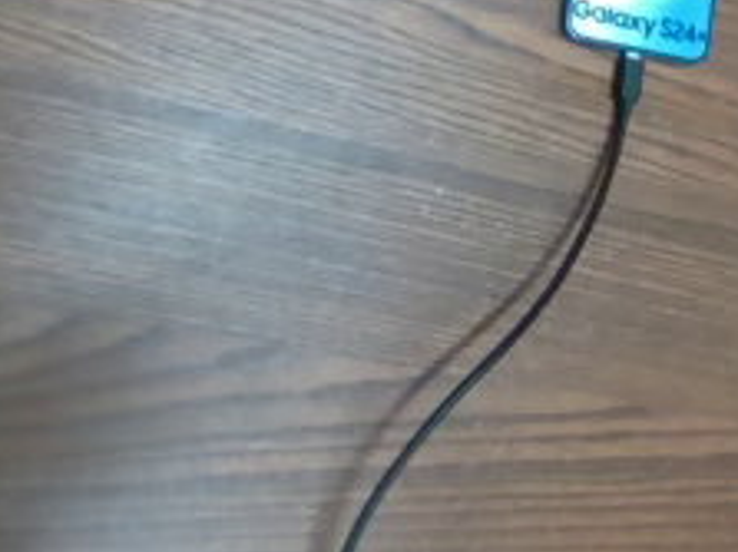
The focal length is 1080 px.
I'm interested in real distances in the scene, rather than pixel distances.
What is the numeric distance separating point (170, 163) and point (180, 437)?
0.112 m

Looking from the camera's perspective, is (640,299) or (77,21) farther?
(640,299)

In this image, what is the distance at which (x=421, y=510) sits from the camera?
48.2cm

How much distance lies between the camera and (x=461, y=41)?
472 millimetres

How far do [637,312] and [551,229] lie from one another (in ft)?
0.197

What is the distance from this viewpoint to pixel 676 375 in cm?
51.4

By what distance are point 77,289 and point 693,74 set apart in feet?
0.979

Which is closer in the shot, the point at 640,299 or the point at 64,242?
the point at 64,242

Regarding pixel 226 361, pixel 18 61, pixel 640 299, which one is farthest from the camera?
pixel 640 299

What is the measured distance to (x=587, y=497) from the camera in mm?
505

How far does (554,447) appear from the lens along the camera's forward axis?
19.60 inches

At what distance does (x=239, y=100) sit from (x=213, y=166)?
0.030 meters

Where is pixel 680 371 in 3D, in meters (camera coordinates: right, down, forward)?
(0.149, 0.045, 0.514)

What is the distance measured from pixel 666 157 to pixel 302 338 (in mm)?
193

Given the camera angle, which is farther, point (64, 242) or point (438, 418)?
point (438, 418)

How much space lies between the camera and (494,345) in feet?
1.593

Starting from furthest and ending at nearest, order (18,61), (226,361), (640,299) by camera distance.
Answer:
1. (640,299)
2. (226,361)
3. (18,61)

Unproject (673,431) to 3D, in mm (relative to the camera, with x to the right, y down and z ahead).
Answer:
(146, 74, 515)

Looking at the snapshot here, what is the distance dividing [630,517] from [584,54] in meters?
0.219

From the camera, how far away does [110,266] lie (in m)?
0.437

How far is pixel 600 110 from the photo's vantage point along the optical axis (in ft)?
1.617

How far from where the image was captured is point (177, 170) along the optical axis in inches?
17.37

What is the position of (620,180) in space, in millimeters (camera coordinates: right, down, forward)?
(118, -45, 498)
